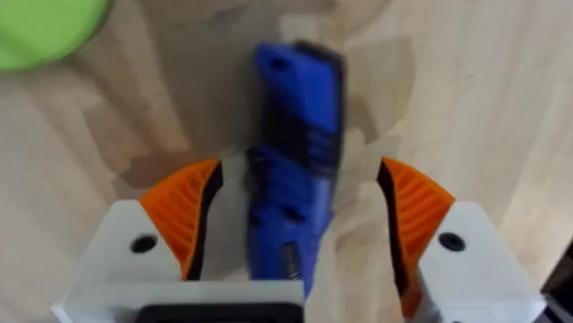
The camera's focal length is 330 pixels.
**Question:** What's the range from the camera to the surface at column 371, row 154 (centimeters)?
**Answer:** Roughly 22.1 cm.

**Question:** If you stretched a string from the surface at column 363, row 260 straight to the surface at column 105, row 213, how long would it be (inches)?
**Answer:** Looks like 8.5 in.

